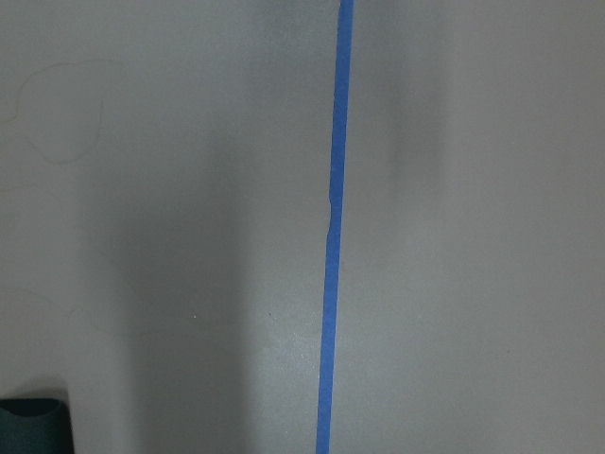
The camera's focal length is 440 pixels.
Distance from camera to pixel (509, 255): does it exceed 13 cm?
Yes
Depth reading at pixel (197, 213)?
31.3 cm
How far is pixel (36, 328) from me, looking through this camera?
32.1 cm
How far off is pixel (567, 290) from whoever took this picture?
31.9 cm
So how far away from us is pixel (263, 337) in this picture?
32.1 cm
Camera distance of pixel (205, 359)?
32.3 cm
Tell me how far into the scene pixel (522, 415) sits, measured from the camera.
32.8 cm
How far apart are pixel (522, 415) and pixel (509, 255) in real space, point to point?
12.3 cm
